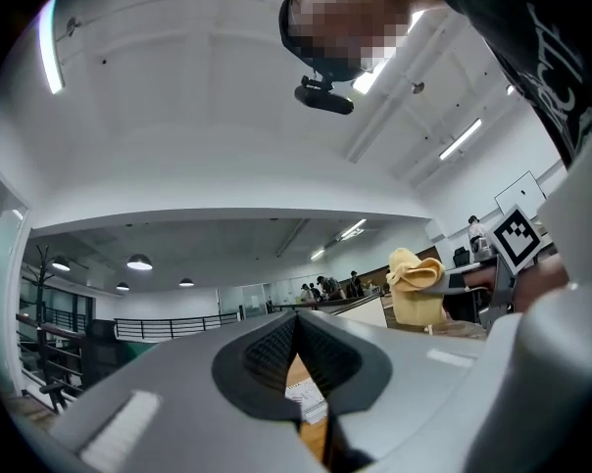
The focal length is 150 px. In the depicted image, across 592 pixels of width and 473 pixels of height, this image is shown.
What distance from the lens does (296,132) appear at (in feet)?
7.90

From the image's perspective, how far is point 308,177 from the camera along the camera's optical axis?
2.06 m

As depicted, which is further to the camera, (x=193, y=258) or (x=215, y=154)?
(x=193, y=258)

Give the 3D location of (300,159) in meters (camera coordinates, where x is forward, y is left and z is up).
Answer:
(2.195, -0.064, 1.228)

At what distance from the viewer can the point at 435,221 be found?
3.38m

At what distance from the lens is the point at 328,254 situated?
7.30 m

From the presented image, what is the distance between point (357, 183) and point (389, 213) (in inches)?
33.24

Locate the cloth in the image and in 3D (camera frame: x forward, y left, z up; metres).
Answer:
(415, 284), at (0.179, -0.179, -0.072)

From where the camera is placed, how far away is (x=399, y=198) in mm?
2962

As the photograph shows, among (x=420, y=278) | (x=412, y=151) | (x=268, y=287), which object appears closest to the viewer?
(x=420, y=278)

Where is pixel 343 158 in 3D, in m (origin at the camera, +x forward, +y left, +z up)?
(2.742, -0.957, 1.609)

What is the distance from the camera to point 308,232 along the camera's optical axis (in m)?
5.51

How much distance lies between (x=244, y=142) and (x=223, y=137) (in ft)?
1.03

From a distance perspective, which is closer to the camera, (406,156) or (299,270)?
(406,156)

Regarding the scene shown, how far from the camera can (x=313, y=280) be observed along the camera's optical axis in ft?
22.88

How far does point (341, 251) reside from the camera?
6732 mm

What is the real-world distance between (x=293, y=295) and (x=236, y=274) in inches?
112.89

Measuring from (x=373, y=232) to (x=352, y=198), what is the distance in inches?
156.17
